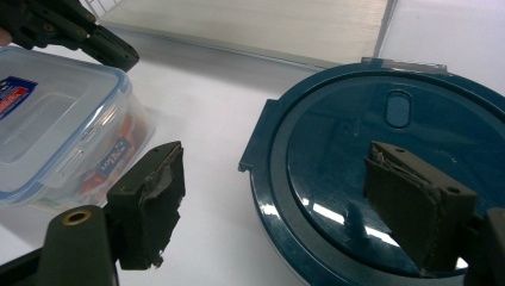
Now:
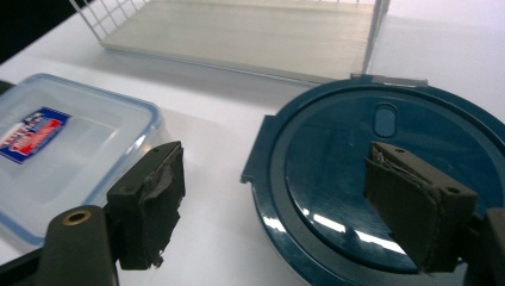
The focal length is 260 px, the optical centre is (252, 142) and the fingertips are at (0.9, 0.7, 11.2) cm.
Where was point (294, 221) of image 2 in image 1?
[295, 214]
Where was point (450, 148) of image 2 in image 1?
[469, 141]
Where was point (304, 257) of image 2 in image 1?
[303, 255]
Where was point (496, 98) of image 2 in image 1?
out of view
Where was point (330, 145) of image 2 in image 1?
[335, 135]
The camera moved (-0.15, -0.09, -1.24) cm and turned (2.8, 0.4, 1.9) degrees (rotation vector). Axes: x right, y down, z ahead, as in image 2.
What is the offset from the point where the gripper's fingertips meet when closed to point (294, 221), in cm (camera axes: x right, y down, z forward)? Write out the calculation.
In image 1: (295, 214)
Lens distortion: small
Without the rotation = (295, 214) rotated by (-2.8, -0.4, -1.9) degrees = (296, 226)
Shift in y = 226 - 221 = 5 px, too small to triangulate
Depth ≈ 13.7 cm
Right of the camera = (x - centre x) × depth / focal length = (294 - 252) × 13.7 / 260 = 2.2 cm
Down from the camera = (y - centre y) × depth / focal length = (221 - 142) × 13.7 / 260 = 4.2 cm
From the fingertips = (right, down, depth) - fingertips = (2.2, 4.2, 13.7) - (0.9, 0.7, 11.2) = (1.3, 3.5, 2.5) cm
Is that point where the fingertips would close? no
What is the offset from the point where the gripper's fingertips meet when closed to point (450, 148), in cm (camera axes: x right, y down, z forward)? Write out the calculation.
In image 1: (469, 141)
Lens distortion: small
Without the rotation = (469, 141) rotated by (-2.8, -0.4, -1.9) degrees = (466, 147)
Shift in x = 466 - 450 = 16 px
Pixels from centre = 466 - 252 = 214 px
Depth = (focal length × move right - pixels from centre × move ahead) / shift = (260 × (-0.15) - 214 × (-1.24)) / 16 = (-39 - (-265.36)) / 16 = 226.36 / 16 = 14.1 cm
Right of the camera ≈ 10.9 cm
Down from the camera ≈ 0.3 cm
From the fingertips = (right, down, depth) - fingertips = (10.9, 0.3, 14.1) - (0.9, 0.7, 11.2) = (10.0, -0.4, 2.9) cm
Is that point where the fingertips would close? no
